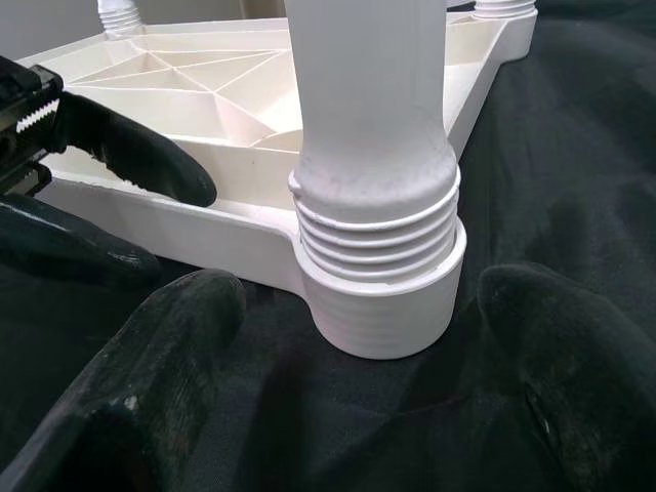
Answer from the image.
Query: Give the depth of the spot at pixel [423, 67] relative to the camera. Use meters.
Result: 0.086
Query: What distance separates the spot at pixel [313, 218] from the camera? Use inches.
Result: 4.2
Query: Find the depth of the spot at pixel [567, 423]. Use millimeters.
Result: 68
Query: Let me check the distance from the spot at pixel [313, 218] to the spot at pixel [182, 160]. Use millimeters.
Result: 94
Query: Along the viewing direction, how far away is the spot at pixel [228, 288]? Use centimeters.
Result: 8.9
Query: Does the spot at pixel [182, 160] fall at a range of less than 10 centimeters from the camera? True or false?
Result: false
